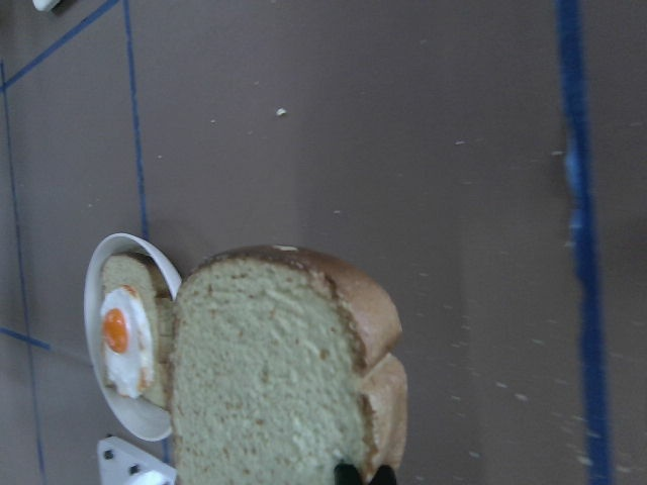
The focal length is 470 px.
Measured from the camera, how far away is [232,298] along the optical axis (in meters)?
0.146

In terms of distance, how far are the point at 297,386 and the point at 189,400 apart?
4.7 cm

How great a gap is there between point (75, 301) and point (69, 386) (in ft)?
0.430

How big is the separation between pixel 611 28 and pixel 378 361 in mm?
179

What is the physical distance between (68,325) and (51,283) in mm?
73

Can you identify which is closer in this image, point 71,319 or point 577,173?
point 577,173

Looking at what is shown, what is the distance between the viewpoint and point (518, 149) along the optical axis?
22.9 centimetres

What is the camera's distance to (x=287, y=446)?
5.34 inches

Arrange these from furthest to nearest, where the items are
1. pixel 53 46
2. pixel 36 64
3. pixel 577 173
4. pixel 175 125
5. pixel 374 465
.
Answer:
pixel 36 64
pixel 53 46
pixel 175 125
pixel 577 173
pixel 374 465

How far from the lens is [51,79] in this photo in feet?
1.976

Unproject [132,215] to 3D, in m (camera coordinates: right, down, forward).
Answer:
(-0.200, -0.026, 0.488)

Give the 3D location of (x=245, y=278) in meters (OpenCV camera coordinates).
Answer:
(-0.024, 0.011, 0.143)

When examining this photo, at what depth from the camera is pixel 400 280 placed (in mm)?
280

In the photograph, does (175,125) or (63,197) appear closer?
(175,125)

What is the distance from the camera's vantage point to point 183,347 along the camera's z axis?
0.159 meters

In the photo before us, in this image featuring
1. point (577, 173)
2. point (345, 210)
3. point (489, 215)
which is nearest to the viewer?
point (577, 173)

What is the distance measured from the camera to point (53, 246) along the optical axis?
25.34 inches

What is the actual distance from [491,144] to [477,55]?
0.154 feet

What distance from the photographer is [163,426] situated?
44.7 centimetres

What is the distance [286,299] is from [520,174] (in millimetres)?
151

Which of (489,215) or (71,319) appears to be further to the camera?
(71,319)

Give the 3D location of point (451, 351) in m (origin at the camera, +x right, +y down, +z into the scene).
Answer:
(0.071, 0.062, 0.262)

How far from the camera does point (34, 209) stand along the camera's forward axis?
26.66 inches
